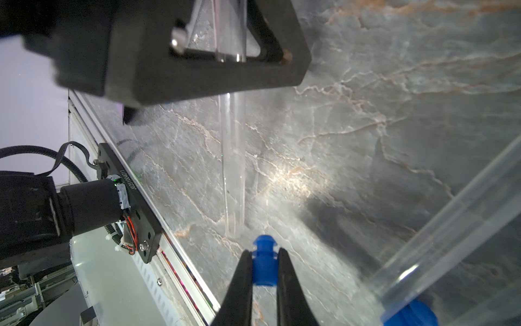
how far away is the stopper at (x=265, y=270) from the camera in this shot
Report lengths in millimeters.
81 mm
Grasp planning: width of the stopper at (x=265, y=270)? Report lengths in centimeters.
1.1 cm
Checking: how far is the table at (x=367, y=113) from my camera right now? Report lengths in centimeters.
9.4 cm
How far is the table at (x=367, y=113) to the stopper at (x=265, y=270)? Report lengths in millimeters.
87 mm
